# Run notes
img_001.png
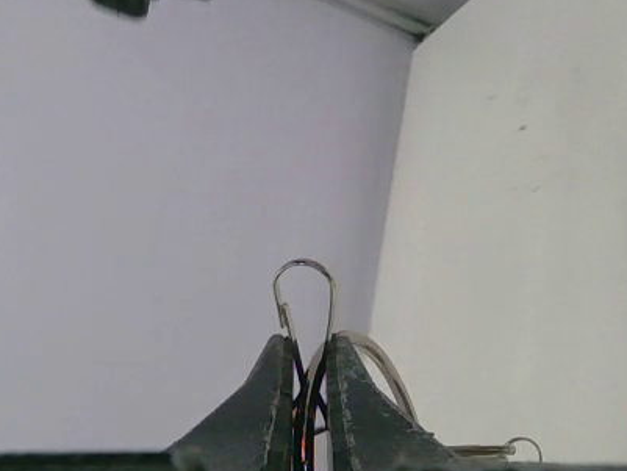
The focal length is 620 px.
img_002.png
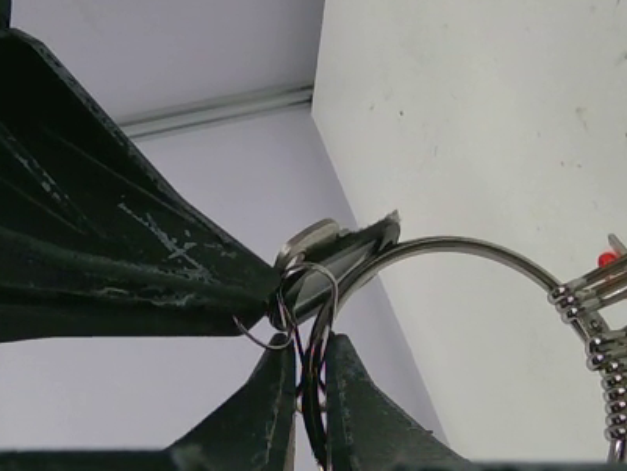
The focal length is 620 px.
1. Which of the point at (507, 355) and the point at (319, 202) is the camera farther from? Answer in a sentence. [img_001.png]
The point at (319, 202) is deeper.
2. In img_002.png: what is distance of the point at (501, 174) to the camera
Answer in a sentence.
The point at (501, 174) sits about 47.9 centimeters away.
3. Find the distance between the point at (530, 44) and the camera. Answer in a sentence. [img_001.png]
Its depth is about 61.1 centimeters.
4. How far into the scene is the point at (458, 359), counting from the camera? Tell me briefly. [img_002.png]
Around 64.2 centimeters.
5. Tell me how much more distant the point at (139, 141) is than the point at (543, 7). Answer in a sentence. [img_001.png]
Depth difference is 13.0 centimeters.
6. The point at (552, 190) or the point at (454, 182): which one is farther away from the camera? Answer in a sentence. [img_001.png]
The point at (454, 182) lies farther out.
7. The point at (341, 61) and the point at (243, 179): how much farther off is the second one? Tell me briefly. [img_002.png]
Something like 14.6 centimeters.
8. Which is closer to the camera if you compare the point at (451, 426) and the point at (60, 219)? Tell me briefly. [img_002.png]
Should be the point at (60, 219).
